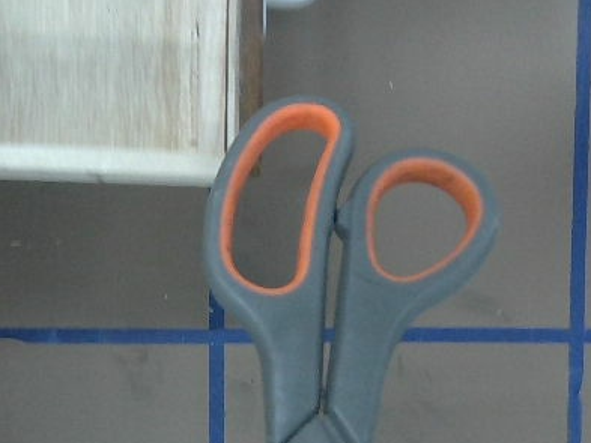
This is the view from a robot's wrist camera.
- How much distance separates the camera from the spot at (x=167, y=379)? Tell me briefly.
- Looking through the camera, the spot at (x=167, y=379) is about 0.440 m away.
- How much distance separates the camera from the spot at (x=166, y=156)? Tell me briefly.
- Looking through the camera, the spot at (x=166, y=156) is about 0.281 m away.
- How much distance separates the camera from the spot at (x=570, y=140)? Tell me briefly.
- Looking through the camera, the spot at (x=570, y=140) is about 0.464 m away.
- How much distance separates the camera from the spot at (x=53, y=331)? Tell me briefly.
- Looking through the camera, the spot at (x=53, y=331) is about 0.433 m away.
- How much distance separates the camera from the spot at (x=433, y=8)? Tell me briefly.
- Looking through the camera, the spot at (x=433, y=8) is about 0.456 m away.
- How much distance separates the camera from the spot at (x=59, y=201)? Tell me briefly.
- Looking through the camera, the spot at (x=59, y=201) is about 0.434 m away.
